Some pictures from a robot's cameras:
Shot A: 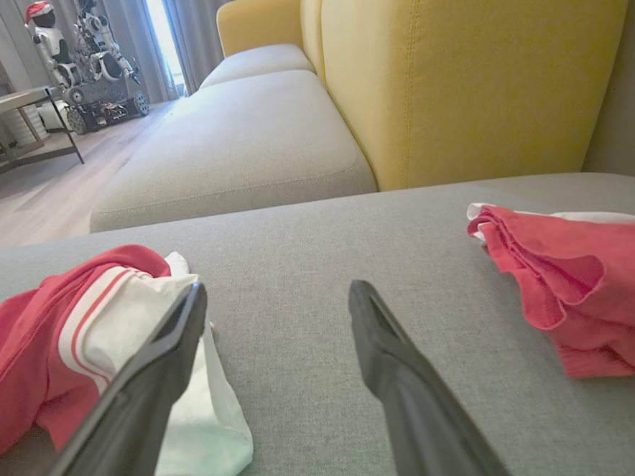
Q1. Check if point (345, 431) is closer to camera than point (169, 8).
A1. yes

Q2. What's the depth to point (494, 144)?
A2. Close to 22.6 inches.

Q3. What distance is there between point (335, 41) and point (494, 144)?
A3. Somewhere around 27.3 inches.

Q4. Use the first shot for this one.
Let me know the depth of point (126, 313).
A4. Approximately 7.6 inches.

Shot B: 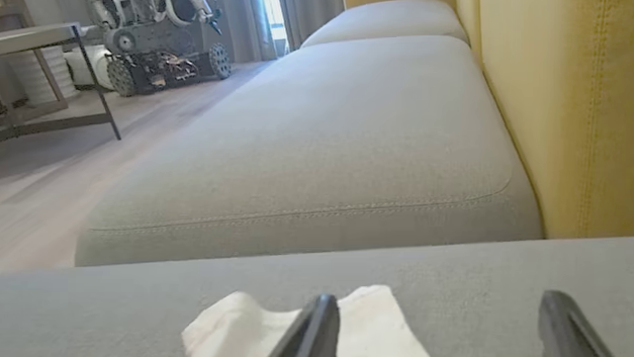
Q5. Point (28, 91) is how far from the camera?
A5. That's 127.7 inches.

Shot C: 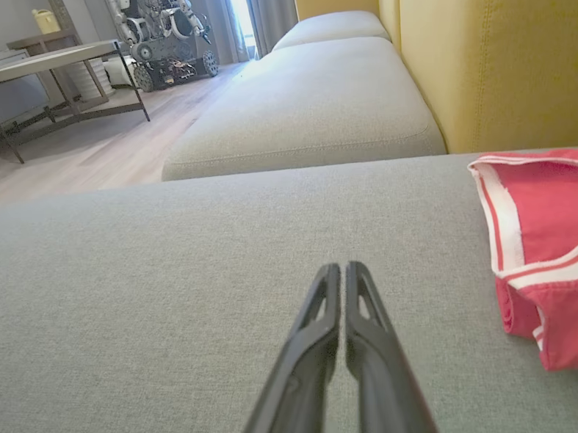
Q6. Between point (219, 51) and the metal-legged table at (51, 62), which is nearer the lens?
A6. That would be the metal-legged table at (51, 62).

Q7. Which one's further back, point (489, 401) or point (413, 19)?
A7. Point (413, 19) is further.

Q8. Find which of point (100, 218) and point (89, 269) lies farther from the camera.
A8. Point (100, 218) is more distant.

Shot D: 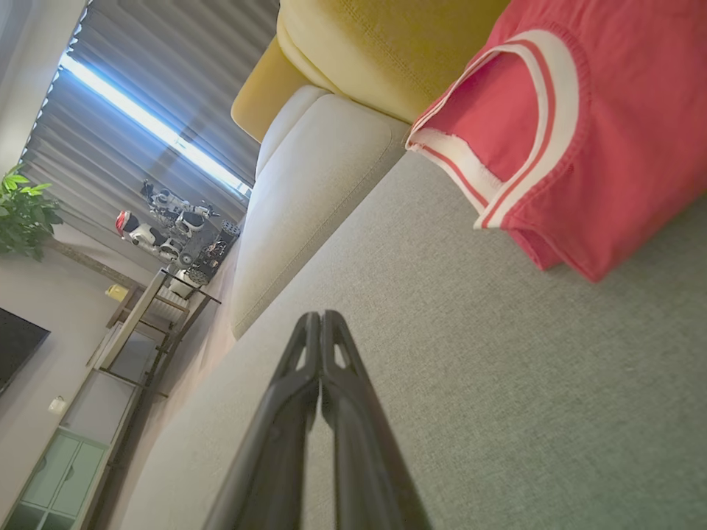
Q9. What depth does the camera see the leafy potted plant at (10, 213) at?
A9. It's about 106.2 inches away.

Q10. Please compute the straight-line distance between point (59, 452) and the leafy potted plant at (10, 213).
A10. Straight line: 81.8 inches.

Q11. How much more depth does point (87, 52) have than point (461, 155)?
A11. The gap is 109.2 inches.

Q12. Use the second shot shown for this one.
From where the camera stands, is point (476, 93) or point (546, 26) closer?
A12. Point (546, 26), by the look of it.

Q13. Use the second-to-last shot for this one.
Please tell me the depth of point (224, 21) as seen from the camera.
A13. Its depth is about 143.4 inches.

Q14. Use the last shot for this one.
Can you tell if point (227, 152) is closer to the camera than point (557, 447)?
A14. no

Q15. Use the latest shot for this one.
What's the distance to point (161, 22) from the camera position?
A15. Close to 121.4 inches.

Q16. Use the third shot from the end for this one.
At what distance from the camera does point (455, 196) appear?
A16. Estimated at 21.5 inches.

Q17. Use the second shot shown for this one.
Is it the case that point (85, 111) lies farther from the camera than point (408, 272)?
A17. yes

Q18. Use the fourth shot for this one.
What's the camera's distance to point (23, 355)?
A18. Around 87.9 inches.

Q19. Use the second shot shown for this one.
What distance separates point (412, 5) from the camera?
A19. I'd say 94.4 inches.

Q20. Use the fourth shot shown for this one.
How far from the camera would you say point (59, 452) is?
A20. 72.0 inches.

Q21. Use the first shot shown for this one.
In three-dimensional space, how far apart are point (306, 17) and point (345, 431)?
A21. Roughly 85.0 inches in a straight line.

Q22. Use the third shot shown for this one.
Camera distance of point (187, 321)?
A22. Estimated at 11.3 inches.

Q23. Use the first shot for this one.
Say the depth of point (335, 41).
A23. Estimated at 42.3 inches.

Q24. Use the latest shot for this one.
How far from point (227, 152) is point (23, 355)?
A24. 98.2 inches

